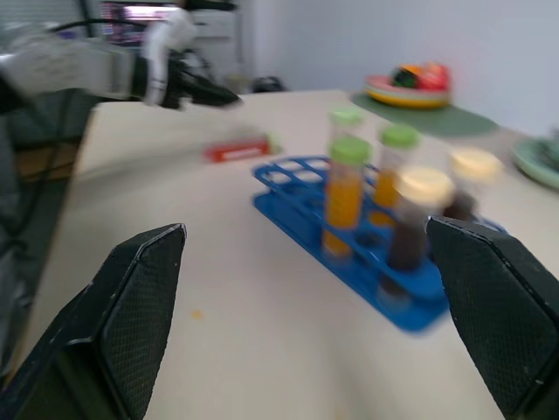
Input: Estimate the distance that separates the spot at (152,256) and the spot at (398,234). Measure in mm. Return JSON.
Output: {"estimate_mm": 209}
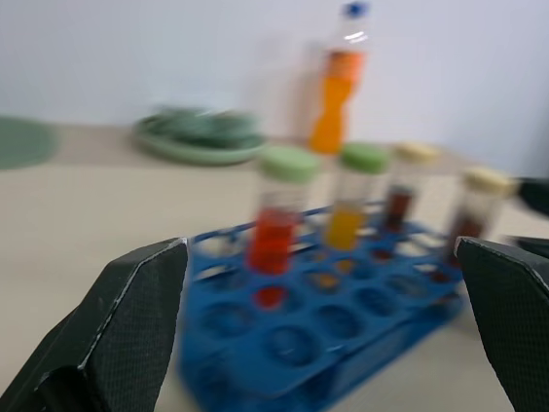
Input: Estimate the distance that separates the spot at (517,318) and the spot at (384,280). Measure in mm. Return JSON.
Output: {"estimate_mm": 190}
